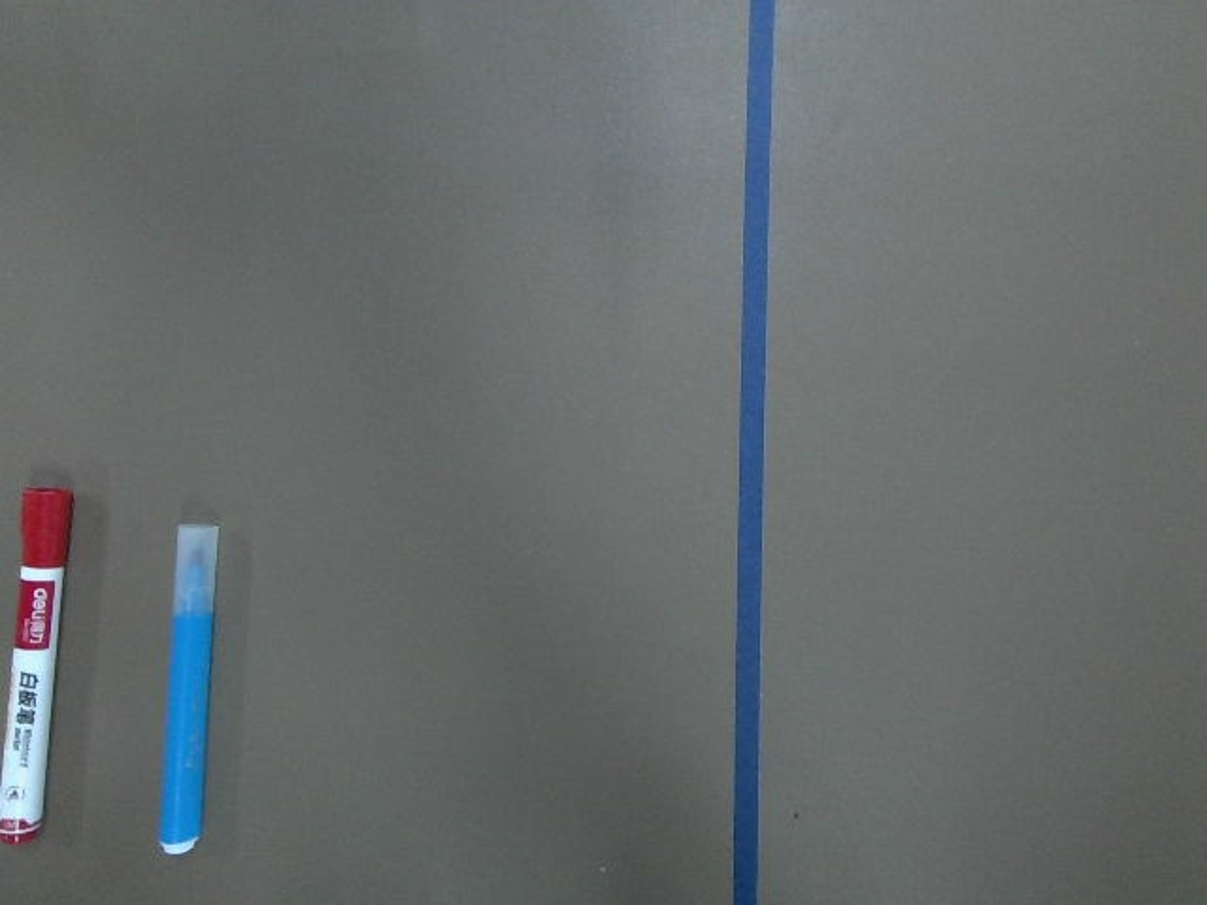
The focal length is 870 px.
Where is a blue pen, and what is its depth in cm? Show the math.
Position in the image: (195, 538)
Edges: (179, 853), (197, 524)
Size in the image = sqrt((197 - 179)**2 + (853 - 524)**2) = 329 px
Real size ~ 13.3 cm
Distance from the camera = focal length * real size / size in the image = 870 * 13.3 / 329 = 35.2 cm
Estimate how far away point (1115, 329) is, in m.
0.360
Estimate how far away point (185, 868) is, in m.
0.362
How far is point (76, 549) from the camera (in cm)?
35.9
